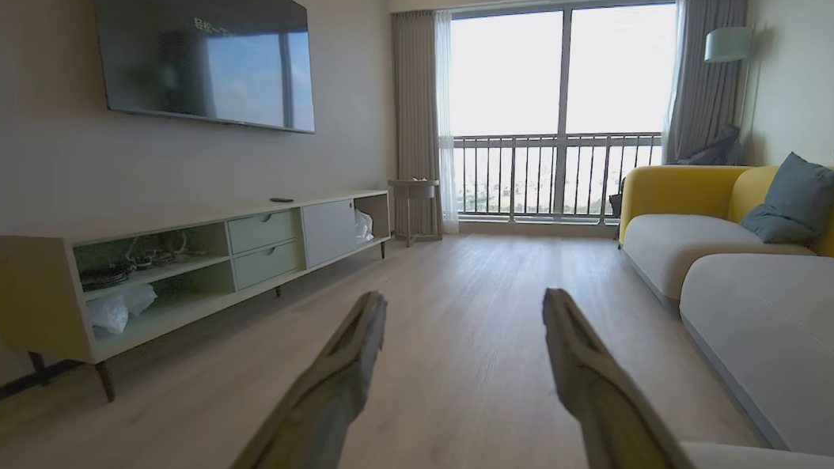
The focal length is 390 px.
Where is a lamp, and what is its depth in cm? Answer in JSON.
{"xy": [727, 43], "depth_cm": 283.8}
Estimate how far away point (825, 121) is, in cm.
200.9
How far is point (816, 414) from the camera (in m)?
0.71
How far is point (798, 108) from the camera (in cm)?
226.2
